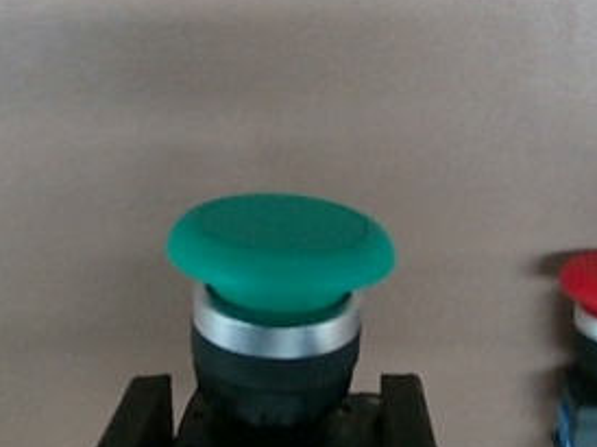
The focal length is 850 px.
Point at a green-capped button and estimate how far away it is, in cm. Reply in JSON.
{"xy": [284, 256], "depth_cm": 13.8}
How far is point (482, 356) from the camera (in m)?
0.268
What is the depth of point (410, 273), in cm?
26.7
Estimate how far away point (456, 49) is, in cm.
25.7
